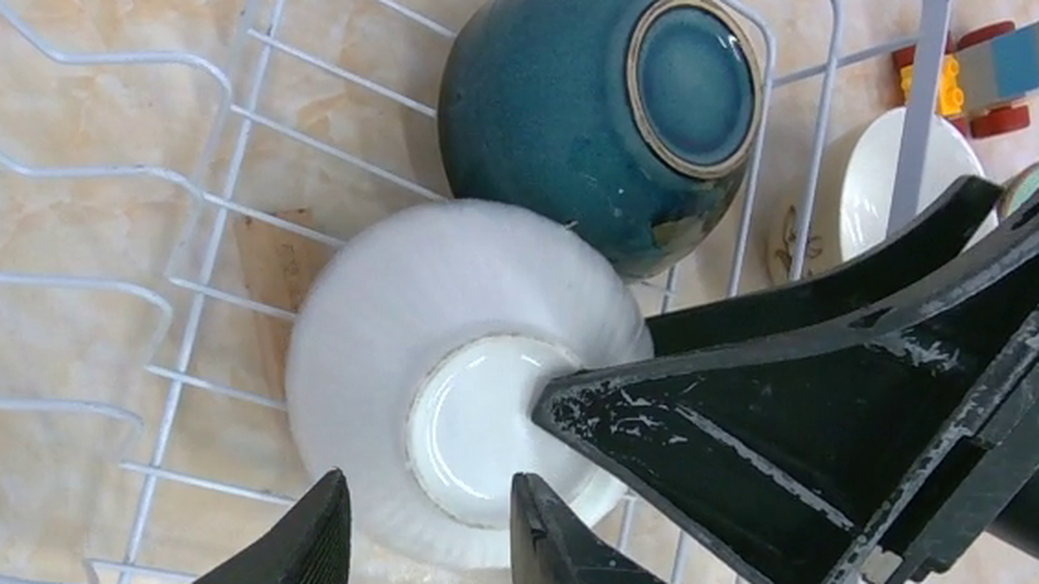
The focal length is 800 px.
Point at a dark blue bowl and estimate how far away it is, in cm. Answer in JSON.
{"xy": [599, 85], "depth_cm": 25.5}
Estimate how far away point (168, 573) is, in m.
0.275
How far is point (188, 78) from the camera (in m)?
0.280
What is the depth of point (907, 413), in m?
0.167
